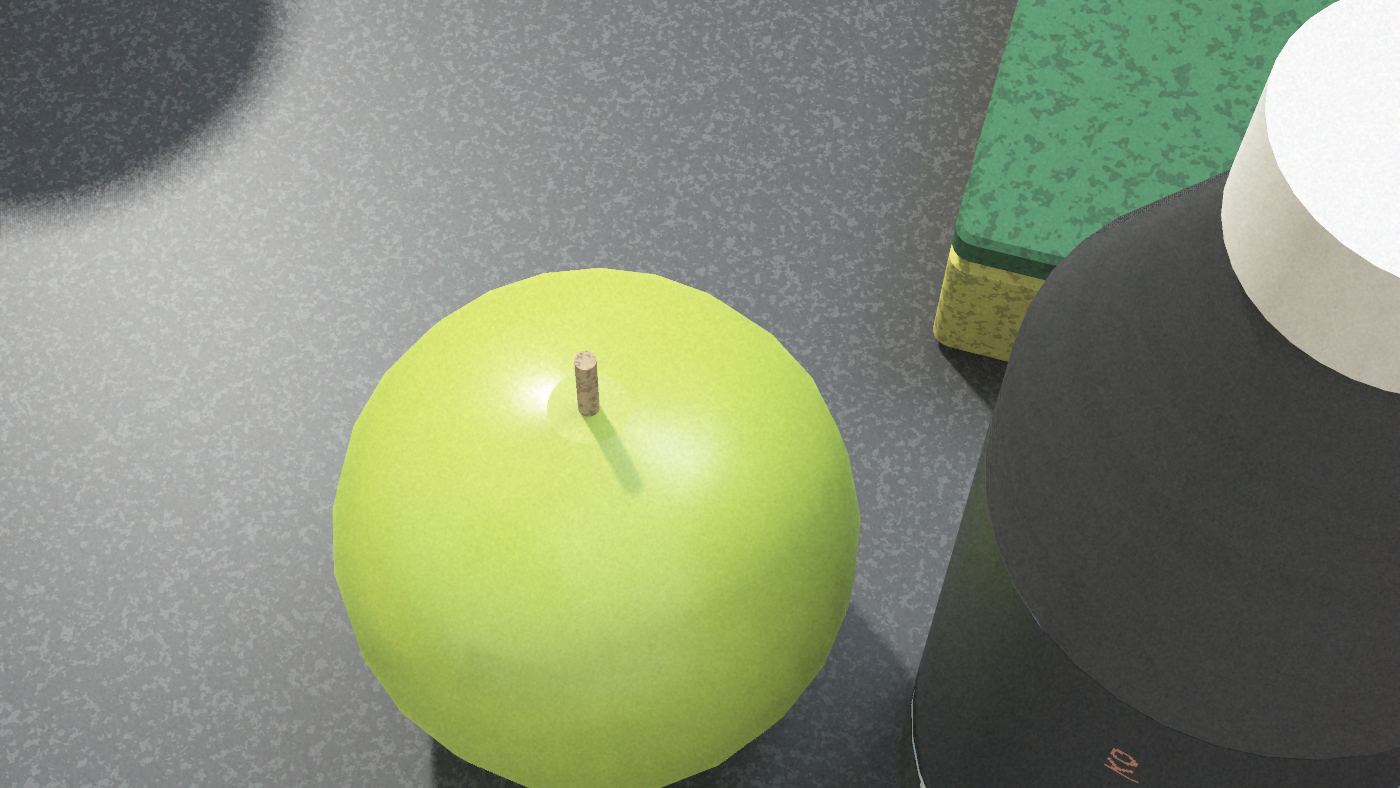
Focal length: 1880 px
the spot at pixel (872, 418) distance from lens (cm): 28.7
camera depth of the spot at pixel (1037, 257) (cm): 26.7
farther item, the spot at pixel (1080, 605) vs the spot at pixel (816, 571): spot at pixel (816, 571)
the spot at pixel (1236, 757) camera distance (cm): 17.4
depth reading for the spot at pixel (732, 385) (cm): 22.2
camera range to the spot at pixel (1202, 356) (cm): 15.4
